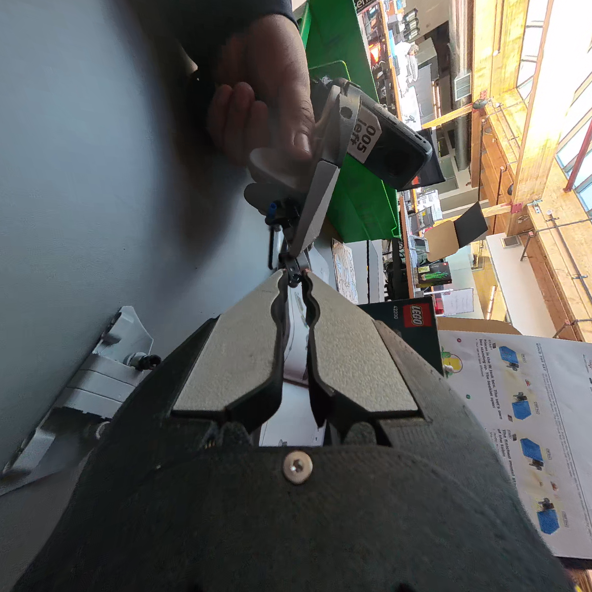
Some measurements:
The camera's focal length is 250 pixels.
[request] How far into the scene is the point at (63, 457), counting from the camera in mm?
[reply] 107 mm
[request] More than 130 mm between the camera and the point at (425, 329)?
[reply] yes
[request] Compare the depth of the point at (365, 25) and the point at (568, 569); which is closer to the camera?
[reply] the point at (568, 569)
[request] What's the depth of the point at (148, 200) in this frame in mm?
[reply] 158 mm
